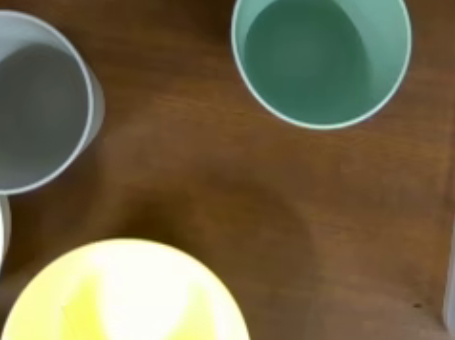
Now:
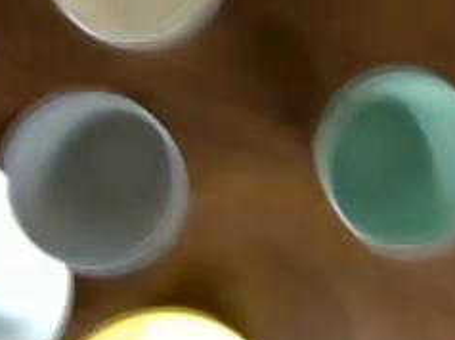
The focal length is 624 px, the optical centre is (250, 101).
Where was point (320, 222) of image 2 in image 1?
[264, 136]
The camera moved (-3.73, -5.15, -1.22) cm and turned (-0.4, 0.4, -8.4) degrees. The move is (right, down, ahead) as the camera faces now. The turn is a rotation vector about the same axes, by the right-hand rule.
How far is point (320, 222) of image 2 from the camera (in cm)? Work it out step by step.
Same point in image 1: (264, 136)
Lens distortion: small
Corrected for the turn = (264, 136) rotated by (0.4, -0.4, 8.4) degrees = (255, 133)
Shift in y = 133 − 222 = -89 px
Pixels from centre = 133 − 101 = 32 px
Depth = (focal length × move down − pixels from centre × move ahead) ÷ shift = (624 × (-5.15) − 32 × (-1.22)) ÷ (-89) = (-3213.6 − (-39.04)) ÷ (-89) = -3174.56 ÷ (-89) = 35.7 cm
